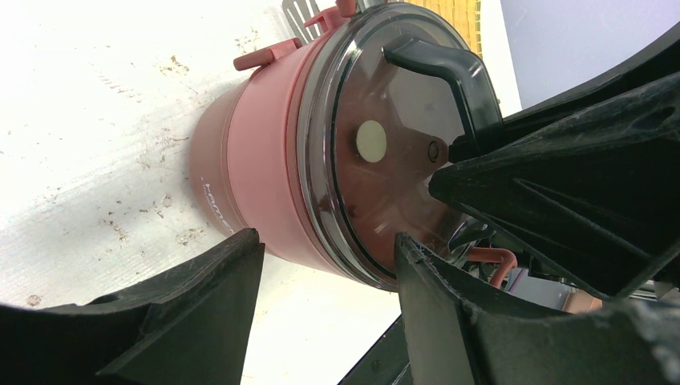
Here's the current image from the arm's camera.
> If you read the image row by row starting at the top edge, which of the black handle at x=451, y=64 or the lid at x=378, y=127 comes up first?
the black handle
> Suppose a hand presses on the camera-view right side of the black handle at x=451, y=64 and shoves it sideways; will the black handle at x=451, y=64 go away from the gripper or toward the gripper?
toward the gripper
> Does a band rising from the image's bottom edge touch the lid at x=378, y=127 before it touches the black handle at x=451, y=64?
yes
